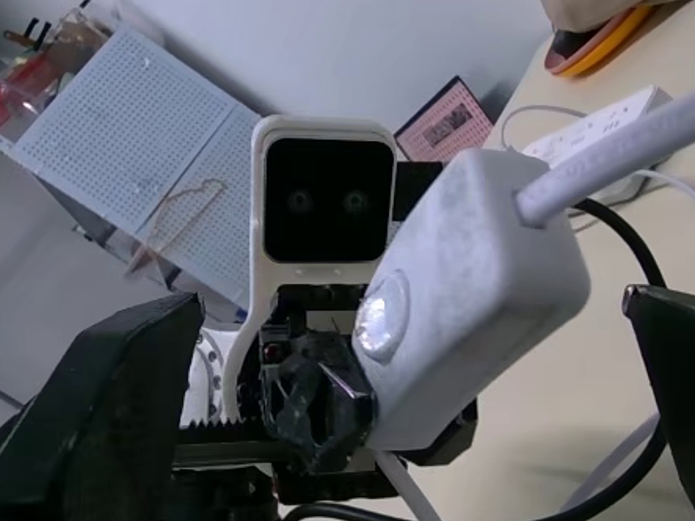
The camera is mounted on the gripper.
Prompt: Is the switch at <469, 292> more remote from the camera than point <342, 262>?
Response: No

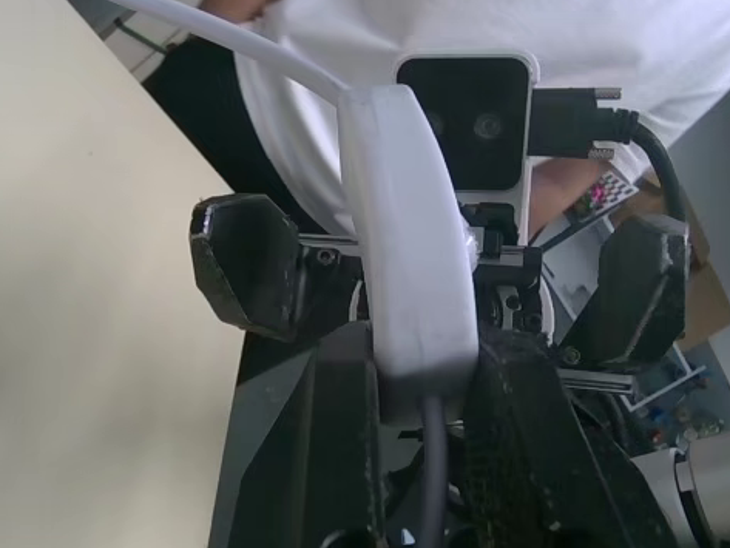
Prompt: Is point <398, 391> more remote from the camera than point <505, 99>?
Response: No

